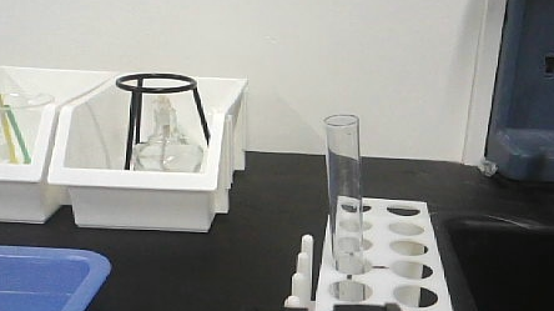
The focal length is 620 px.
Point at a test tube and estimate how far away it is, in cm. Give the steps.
Location: (342, 157)
Edge pixels: (341, 115), (347, 273)
Size in pixels = sqrt((347 - 341)^2 + (273 - 115)^2) = 158 px
True size: about 8.8 cm
Depth = focal length * true size / size in pixels = 620 * 8.8 / 158 = 34.5 cm
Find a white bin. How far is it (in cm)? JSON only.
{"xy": [110, 195], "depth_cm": 58.0}
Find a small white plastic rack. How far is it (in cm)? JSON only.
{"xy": [403, 272], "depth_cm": 34.5}
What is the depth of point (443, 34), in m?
0.786
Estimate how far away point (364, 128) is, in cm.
84.0
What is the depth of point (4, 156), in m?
0.672
